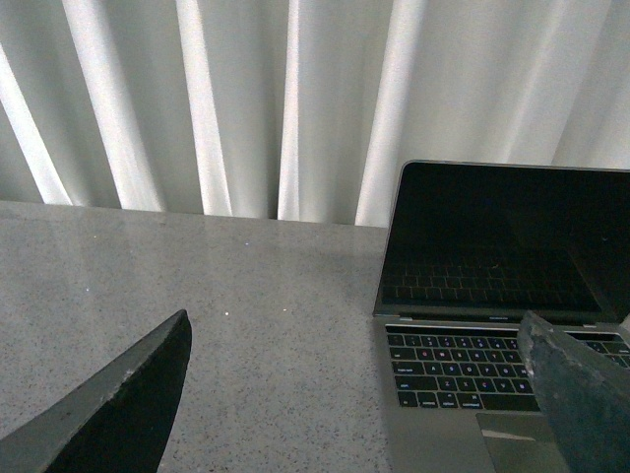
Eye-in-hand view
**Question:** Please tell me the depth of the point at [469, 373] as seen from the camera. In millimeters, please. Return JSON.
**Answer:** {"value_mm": 400}

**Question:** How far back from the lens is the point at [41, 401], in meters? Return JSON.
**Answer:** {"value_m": 0.359}

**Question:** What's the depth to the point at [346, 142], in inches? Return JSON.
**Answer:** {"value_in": 24.3}

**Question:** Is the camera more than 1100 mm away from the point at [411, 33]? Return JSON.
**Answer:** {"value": false}

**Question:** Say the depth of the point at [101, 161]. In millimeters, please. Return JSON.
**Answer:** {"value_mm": 662}

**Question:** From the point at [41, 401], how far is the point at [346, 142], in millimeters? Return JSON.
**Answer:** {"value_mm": 501}

